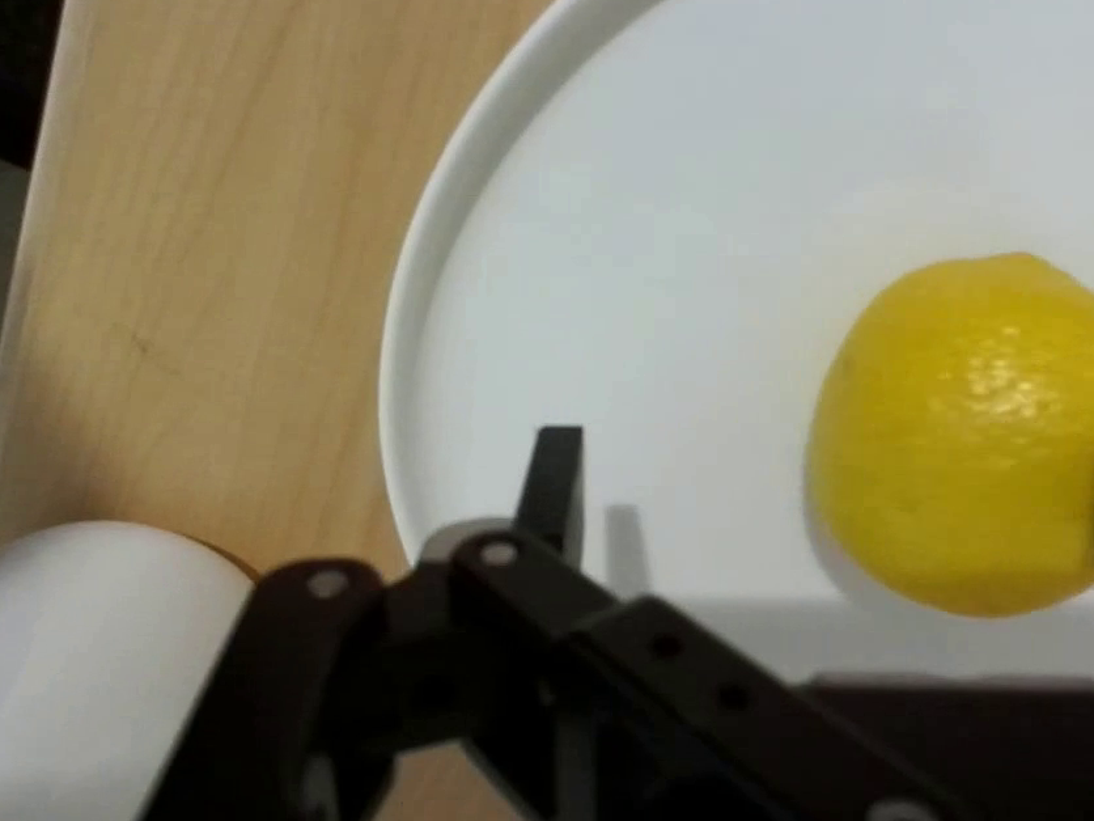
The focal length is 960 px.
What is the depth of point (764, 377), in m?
0.219
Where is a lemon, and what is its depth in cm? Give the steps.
Location: (997, 373)
Opposite edges: (900, 592), (1075, 278)
Size in pixels = √((1075 − 900)² + (592 − 278)²) = 359 px
Actual size ≈ 6.6 cm
Distance from the camera = focal length × actual size / size in pixels = 960 × 6.6 / 359 = 17.6 cm
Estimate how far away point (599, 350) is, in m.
0.214
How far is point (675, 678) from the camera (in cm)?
8.6
